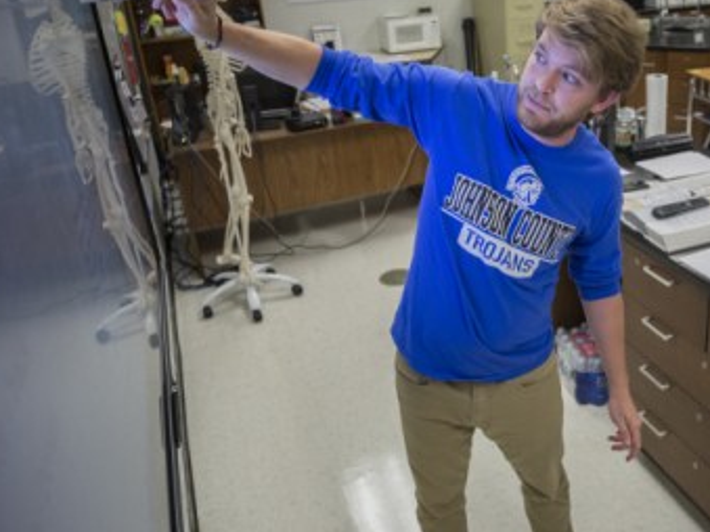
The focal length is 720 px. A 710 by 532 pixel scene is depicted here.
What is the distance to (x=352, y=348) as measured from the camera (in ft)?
11.3

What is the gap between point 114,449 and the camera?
1.11 metres

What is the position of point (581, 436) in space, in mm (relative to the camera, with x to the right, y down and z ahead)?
(866, 656, 2638)

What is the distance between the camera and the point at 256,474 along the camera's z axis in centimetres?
275

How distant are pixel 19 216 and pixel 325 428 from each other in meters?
2.22

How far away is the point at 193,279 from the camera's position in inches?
170

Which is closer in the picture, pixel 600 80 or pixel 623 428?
pixel 600 80

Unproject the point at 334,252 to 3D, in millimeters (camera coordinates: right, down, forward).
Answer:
(-90, -84, 4499)

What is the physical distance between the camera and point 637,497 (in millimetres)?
2302

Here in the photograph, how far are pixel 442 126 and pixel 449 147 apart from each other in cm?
4

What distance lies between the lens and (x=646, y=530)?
2170 mm

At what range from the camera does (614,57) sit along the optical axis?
48.9 inches

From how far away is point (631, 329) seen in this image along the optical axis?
91.0 inches

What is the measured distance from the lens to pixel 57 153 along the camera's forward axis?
1.22 metres

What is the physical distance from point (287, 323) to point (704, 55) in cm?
370

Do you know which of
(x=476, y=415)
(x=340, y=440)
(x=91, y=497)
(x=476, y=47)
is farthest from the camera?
(x=476, y=47)

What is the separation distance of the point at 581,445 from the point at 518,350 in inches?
48.5

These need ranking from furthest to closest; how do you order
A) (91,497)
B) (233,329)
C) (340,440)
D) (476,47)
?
(476,47)
(233,329)
(340,440)
(91,497)

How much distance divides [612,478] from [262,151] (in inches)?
111

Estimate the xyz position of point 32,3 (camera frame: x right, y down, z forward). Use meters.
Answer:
(-0.49, -0.42, 1.30)

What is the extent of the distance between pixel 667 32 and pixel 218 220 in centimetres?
370

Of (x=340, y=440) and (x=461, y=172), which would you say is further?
(x=340, y=440)

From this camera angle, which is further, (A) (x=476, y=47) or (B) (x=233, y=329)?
(A) (x=476, y=47)
